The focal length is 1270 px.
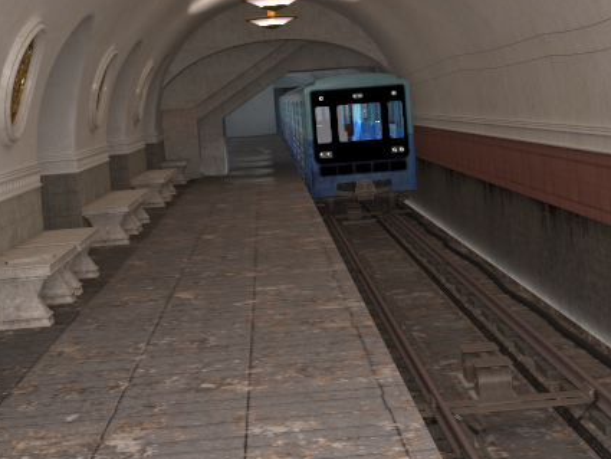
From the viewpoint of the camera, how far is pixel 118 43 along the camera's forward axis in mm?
18250

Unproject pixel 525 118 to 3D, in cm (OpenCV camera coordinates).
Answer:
(265, -133, 1532)

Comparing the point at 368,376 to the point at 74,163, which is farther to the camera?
the point at 74,163

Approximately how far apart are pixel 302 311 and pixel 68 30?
16.8 ft

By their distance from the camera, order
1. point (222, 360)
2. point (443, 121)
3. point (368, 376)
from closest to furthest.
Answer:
point (368, 376) → point (222, 360) → point (443, 121)

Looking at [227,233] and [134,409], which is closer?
[134,409]

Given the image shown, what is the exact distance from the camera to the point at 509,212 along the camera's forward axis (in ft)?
57.4

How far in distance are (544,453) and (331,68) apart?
2250 cm

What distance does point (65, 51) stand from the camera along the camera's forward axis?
15.7m

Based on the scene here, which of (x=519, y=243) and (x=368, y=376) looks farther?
(x=519, y=243)

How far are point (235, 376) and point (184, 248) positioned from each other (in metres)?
7.56

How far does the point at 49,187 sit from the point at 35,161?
2.89 m

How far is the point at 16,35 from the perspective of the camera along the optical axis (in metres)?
11.3

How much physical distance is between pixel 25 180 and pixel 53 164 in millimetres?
3527

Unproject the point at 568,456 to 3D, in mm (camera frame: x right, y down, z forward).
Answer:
(1978, 1696, 9792)

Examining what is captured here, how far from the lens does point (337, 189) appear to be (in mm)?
27789

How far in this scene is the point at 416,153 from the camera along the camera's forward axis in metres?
27.0

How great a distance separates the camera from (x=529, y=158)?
50.3 feet

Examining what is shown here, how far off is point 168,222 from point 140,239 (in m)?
2.27

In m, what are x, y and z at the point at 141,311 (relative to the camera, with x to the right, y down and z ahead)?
(-1.39, 0.69, 10.92)

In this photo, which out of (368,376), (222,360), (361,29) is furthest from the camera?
(361,29)

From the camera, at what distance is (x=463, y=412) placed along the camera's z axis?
10.5 m

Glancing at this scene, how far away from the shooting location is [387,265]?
2115 centimetres
